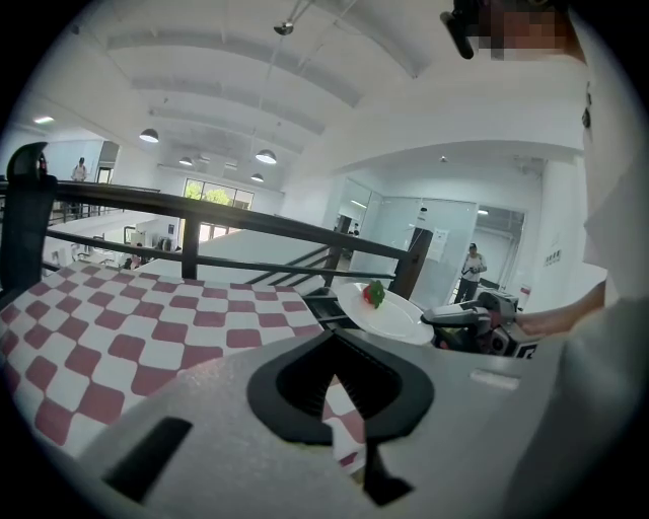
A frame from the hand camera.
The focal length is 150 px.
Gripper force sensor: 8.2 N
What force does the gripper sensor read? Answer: The gripper force sensor reads 8.2 N.
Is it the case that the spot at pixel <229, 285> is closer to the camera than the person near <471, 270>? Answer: Yes
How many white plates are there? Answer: There is one white plate.
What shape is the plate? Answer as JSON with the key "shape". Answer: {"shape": "round"}
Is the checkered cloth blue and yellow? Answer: No, the checkered cloth isn't blue and yellow.
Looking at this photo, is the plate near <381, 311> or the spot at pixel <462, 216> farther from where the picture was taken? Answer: The spot at pixel <462, 216>
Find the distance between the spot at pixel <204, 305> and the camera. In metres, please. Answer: 0.38 metres
